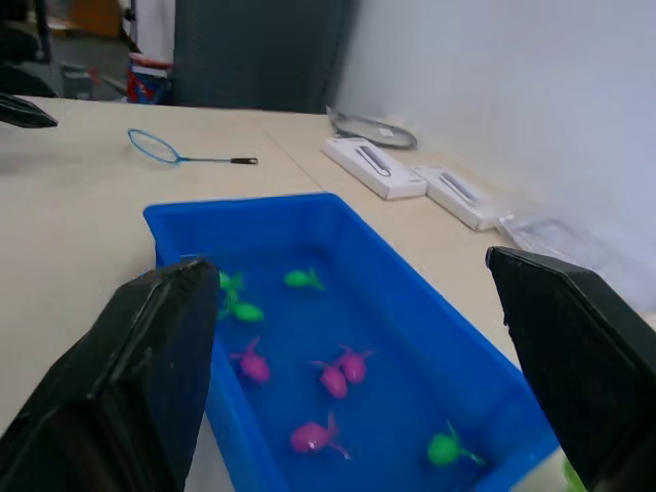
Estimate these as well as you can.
* **camera-to-surface at (543, 216) distance:** 66 cm
* **the surface at (455, 204) distance from viewpoint:** 63 cm
* **how much farther the surface at (136, 134) is than the surface at (441, 329):** 28 cm
* **the surface at (448, 441) distance from viewpoint:** 27 cm
* **nearest pick (the surface at (345, 33), the surface at (134, 164)):** The surface at (134, 164)
* **d(the surface at (441, 329), the surface at (136, 134)):** 52 cm
* **the surface at (455, 204) to the surface at (448, 441) straight line:** 43 cm
